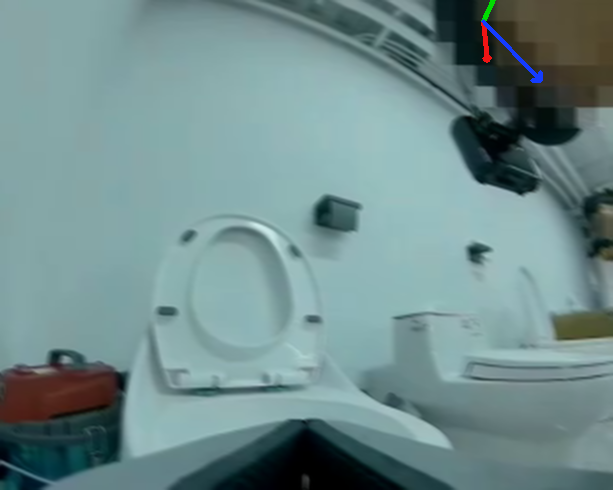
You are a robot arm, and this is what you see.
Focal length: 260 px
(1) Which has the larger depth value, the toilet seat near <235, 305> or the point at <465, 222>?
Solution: The point at <465, 222>
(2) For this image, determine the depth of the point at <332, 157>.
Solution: 51.6 inches
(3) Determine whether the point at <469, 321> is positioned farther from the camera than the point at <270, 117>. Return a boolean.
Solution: False
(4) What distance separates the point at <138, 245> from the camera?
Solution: 31.9 inches
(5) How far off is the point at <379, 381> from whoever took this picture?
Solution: 36.9 inches
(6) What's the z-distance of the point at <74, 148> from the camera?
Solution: 31.6 inches
